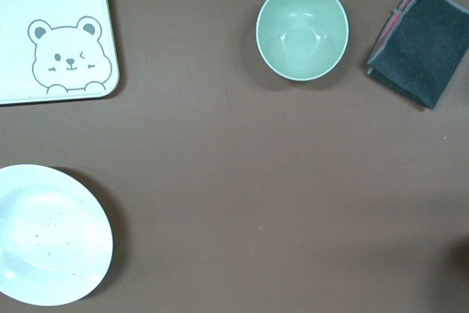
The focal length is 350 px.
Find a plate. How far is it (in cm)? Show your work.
Position in the image: (50, 226)
Edge pixels: (52, 169), (52, 305)
Apparent size = 305 - 169 = 136 px
True size: about 21.8 cm
Distance = focal length * true size / apparent size = 350 * 21.8 / 136 = 56.1 cm
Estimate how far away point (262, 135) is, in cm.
53.7
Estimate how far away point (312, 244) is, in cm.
57.3
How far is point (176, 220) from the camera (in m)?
0.56
